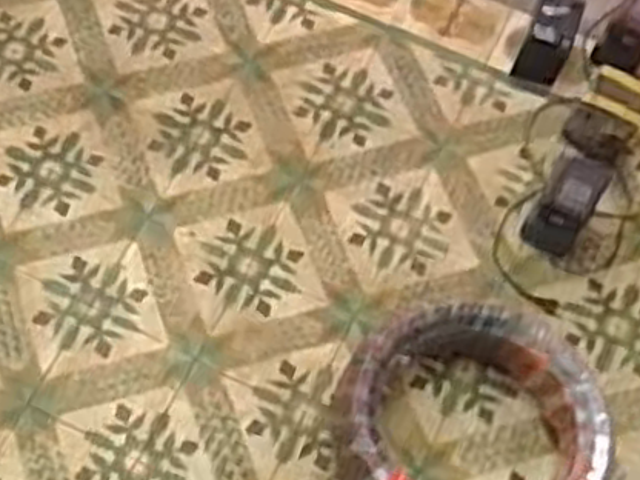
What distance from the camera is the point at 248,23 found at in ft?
6.394

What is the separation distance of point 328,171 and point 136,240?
369mm

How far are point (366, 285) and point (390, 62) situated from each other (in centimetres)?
48.7

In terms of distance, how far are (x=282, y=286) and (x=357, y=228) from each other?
0.589 ft

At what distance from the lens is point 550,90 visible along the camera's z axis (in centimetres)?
196.7

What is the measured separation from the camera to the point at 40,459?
1.474m

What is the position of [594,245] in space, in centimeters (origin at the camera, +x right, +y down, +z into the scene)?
(46.4, 1.5, 181.2)

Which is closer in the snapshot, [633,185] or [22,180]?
[22,180]

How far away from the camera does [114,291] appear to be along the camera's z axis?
1.635 metres

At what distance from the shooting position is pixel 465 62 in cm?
198.9

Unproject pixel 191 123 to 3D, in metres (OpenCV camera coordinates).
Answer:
(-0.239, -0.210, 1.822)

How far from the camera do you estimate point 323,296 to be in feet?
5.518

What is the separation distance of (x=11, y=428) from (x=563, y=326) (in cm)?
93.1

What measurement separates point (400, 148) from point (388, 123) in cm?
5.8

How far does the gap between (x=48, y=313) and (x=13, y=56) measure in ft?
1.776

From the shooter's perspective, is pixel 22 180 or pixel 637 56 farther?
pixel 637 56

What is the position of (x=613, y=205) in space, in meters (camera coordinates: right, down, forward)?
(0.506, -0.055, 1.864)

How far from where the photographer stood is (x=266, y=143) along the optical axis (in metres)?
1.824

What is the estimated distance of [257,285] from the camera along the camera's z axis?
1681 mm

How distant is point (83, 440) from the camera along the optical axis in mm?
1499
